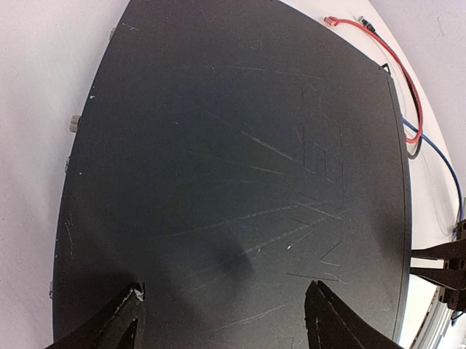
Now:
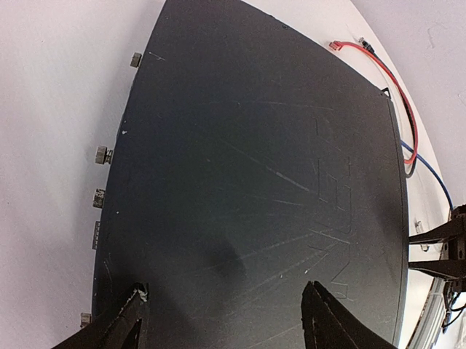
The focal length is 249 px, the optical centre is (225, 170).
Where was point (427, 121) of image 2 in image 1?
[434, 104]
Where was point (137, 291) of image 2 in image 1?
on the gripper
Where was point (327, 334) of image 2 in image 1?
on the gripper
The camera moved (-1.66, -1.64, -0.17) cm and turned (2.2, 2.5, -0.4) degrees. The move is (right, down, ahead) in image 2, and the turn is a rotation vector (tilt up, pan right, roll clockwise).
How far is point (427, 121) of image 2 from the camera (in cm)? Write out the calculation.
Same point in image 1: (434, 104)
Lens distortion: too large to triangulate
Estimated depth ≈ 44.9 cm
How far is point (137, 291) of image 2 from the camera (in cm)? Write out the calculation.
Same point in image 1: it moves with the camera, so can't triangulate
Estimated depth ≈ 8.4 cm
